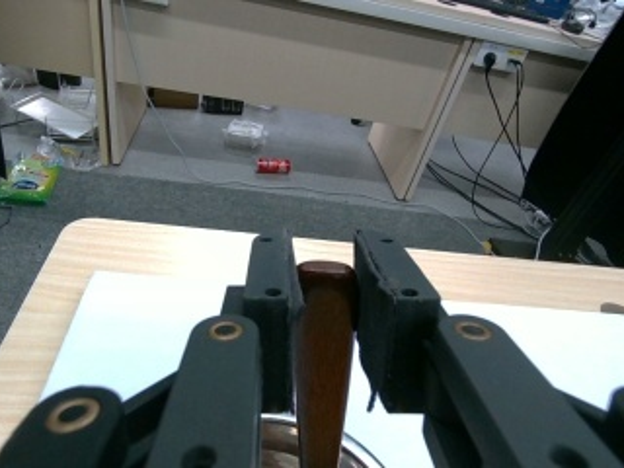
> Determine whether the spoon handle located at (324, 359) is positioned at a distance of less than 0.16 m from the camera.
yes
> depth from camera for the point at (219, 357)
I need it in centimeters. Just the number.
6.2
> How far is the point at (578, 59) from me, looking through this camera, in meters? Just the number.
1.478
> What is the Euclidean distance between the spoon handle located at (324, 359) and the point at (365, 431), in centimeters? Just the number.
18.8
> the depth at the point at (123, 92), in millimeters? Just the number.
1522
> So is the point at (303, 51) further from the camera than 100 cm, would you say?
yes
